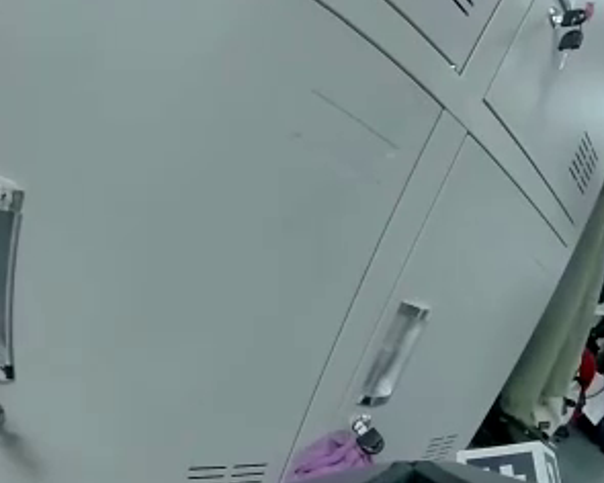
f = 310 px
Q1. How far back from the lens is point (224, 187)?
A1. Roughly 17.9 cm from the viewpoint.

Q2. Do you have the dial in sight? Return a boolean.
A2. False

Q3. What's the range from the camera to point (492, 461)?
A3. I'd estimate 15.3 cm.

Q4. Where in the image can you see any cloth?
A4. (332, 457)

